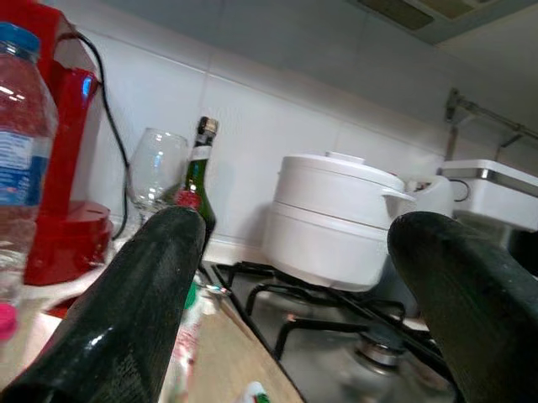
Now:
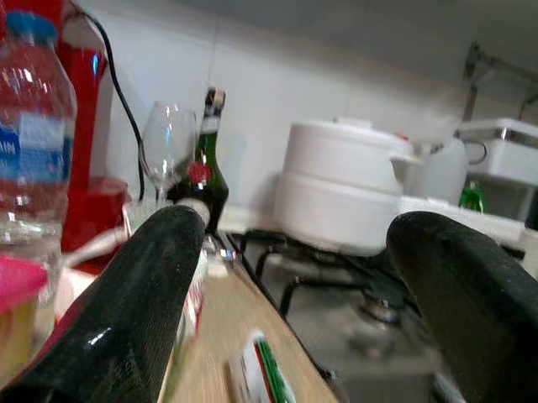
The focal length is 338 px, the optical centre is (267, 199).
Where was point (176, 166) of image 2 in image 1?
[164, 194]
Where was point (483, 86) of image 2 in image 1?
[463, 128]
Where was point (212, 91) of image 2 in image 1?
[204, 120]
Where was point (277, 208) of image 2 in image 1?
[266, 241]
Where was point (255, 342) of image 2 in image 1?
[255, 394]
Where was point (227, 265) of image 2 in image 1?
[214, 301]
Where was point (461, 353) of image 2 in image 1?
on the gripper
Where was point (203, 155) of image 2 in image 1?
[192, 184]
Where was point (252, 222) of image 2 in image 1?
[240, 254]
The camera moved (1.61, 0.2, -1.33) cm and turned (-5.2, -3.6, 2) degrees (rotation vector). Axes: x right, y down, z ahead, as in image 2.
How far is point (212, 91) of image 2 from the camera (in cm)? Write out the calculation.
Same point in image 1: (204, 120)
Lens distortion: small
With the camera's turn undone = (204, 120) rotated by (5.2, 3.6, -2) degrees = (221, 90)
Parallax in x = 221 - 212 = 9 px, too small to triangulate
Estimated depth ≈ 51.3 cm
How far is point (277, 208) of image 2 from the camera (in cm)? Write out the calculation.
Same point in image 1: (266, 241)
Lens distortion: small
With the camera's turn undone = (266, 241) rotated by (5.2, 3.6, -2) degrees = (288, 210)
Parallax in x = 288 - 277 = 11 px
Pixels from centre = 288 - 267 = 21 px
Depth = (focal length × move right - pixels from centre × move ahead) / parallax = (338 × 1.61 - 21 × (-1.33)) / 11 = (544.18 - (-27.93)) / 11 = 572.11 / 11 = 52.0 cm
